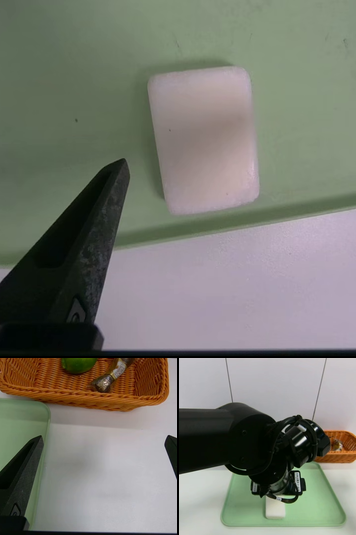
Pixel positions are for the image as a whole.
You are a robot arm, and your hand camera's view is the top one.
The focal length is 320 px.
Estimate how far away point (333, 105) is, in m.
0.221
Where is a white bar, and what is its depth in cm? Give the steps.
Location: (205, 141)
Edge pixels: (196, 69), (216, 210)
Span in the image = sqrt((216 - 196)^2 + (210 - 69)^2) = 142 px
Actual span: about 8.4 cm
Distance = focal length * actual span / span in the image = 320 * 8.4 / 142 = 18.9 cm
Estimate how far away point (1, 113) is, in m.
0.193
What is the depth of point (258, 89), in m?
0.211
